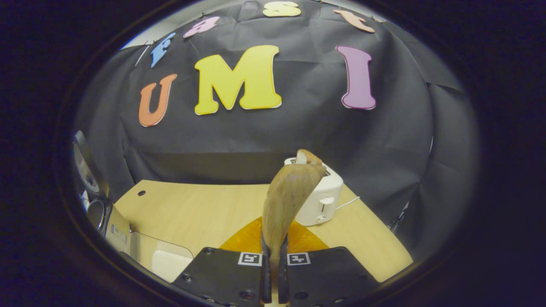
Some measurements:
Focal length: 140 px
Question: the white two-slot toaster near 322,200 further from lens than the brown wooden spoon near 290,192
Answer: Yep.

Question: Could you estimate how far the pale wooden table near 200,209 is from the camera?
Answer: 42.7 cm.

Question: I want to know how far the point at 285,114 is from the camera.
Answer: 45.8 cm.

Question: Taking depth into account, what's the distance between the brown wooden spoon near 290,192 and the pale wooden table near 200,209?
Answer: 45.5 cm.

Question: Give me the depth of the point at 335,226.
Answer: 33.3 cm.

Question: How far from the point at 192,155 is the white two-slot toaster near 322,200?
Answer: 54.4 cm.

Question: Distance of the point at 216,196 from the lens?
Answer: 49.5 cm.

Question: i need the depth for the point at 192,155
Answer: 54.9 cm.

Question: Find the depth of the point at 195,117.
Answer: 48.6 cm.

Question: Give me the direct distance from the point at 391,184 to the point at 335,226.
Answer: 42.2 cm.

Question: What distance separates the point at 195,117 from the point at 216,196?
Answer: 37.1 cm.

